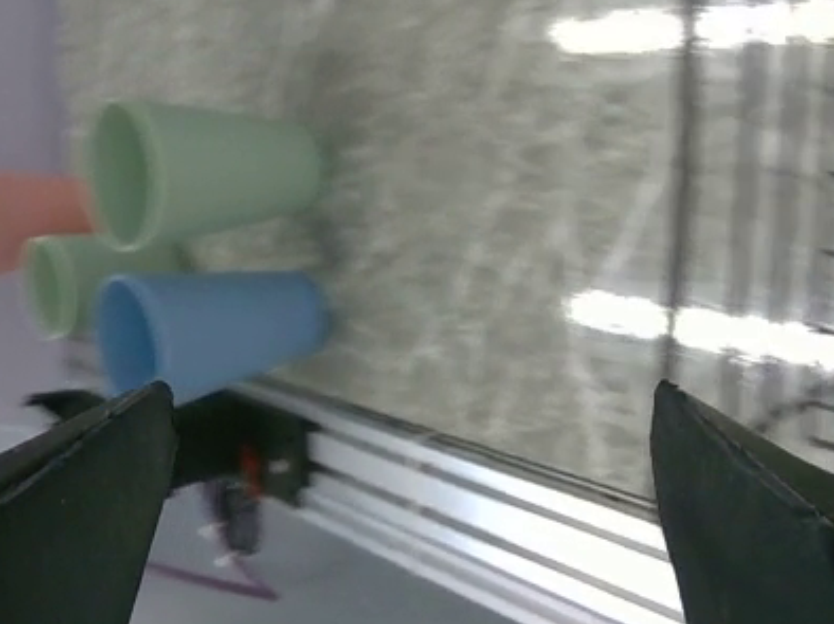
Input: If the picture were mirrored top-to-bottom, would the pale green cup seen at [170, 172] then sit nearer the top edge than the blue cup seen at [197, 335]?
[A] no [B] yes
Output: [A] no
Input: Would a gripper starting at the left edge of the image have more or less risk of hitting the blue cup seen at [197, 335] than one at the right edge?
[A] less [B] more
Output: [B] more
